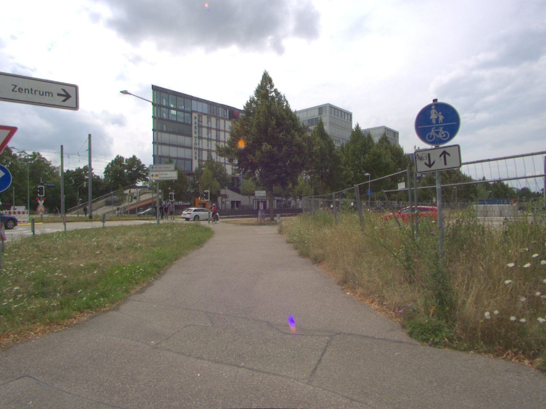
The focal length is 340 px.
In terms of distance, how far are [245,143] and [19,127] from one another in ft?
81.6

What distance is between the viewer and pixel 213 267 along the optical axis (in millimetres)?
8176

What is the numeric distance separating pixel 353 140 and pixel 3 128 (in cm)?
4769

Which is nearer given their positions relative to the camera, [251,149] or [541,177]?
[541,177]

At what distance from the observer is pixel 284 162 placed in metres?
31.6

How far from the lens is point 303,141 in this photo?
30549 mm

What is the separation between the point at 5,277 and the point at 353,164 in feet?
146

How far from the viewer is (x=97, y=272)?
6.71 metres

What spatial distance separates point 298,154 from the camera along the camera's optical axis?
31.2 metres

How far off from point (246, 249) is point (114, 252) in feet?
14.0

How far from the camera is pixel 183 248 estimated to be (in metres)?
11.1

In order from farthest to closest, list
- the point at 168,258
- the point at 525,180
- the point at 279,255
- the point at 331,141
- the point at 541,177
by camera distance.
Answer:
the point at 331,141
the point at 279,255
the point at 168,258
the point at 525,180
the point at 541,177

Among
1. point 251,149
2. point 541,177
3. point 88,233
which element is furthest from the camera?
point 251,149

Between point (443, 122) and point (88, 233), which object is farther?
point (88, 233)

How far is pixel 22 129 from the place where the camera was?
721cm

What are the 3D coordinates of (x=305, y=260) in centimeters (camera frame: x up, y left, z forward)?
(-144, -87, 895)

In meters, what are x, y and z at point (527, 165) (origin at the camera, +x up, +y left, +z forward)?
(0.44, -2.98, 4.04)

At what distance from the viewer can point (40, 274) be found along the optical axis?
20.0ft

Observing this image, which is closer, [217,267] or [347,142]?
[217,267]

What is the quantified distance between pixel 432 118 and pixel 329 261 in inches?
151

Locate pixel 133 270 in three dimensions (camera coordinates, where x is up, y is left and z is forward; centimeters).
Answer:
(-136, 298, 705)

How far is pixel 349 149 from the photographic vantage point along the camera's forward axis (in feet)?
168

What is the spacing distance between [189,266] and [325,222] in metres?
7.94
